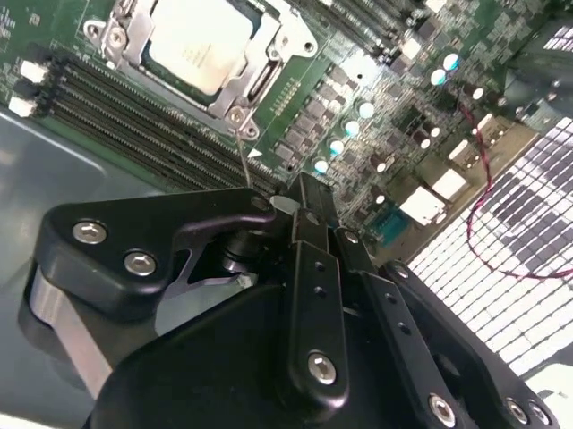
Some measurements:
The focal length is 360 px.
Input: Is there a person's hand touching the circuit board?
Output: No
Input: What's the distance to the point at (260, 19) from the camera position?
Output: I'd say 17.5 cm.
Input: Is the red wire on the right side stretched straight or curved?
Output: Curved
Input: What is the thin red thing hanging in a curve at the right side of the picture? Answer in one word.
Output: Wire
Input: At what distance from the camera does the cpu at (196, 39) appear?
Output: That's 17.7 cm.
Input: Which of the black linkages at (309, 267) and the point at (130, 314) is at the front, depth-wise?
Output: The point at (130, 314), by the look of it.
